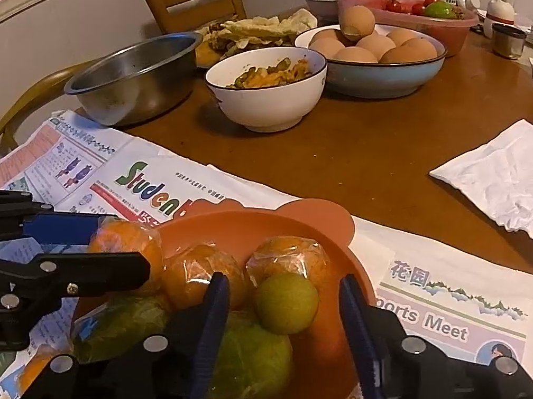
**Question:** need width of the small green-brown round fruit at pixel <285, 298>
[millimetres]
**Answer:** 27

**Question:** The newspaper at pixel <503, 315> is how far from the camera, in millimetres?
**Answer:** 145

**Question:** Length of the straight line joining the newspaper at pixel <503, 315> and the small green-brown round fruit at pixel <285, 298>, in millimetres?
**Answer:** 127

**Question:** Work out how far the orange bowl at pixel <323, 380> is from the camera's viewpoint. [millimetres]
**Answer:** 127

